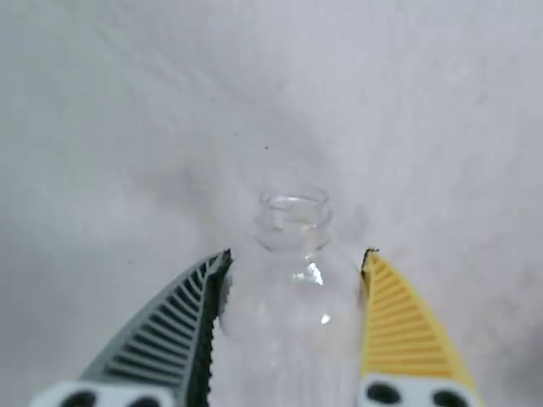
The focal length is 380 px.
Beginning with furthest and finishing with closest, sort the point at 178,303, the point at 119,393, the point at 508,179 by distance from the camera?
the point at 508,179 → the point at 178,303 → the point at 119,393

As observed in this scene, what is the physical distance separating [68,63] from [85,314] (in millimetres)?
91

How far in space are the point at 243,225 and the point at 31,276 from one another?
8.2cm

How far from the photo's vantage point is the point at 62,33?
13.0cm

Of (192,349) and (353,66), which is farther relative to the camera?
(353,66)

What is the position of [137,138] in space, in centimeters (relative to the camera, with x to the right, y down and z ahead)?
(-4.8, -2.4, 13.6)

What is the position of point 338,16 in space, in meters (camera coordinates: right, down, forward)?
(0.022, -0.064, 0.130)

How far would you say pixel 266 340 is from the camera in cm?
14.7

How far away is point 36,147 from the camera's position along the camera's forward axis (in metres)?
0.136

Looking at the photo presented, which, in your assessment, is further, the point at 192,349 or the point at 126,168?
the point at 126,168

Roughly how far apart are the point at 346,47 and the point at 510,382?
0.145m

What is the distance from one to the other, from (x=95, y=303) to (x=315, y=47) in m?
0.123

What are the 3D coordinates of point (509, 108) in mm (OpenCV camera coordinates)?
(83, -34, 136)

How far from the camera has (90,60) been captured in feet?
0.431

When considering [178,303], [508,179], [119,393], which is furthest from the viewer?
[508,179]

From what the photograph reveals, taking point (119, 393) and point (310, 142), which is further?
point (310, 142)

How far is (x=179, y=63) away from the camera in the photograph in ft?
0.433

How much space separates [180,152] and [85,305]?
69mm

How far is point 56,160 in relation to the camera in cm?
13.7

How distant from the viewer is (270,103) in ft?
0.441

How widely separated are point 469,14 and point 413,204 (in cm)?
6.8

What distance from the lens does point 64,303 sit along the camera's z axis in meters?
0.145

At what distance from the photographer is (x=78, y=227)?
14.1 centimetres
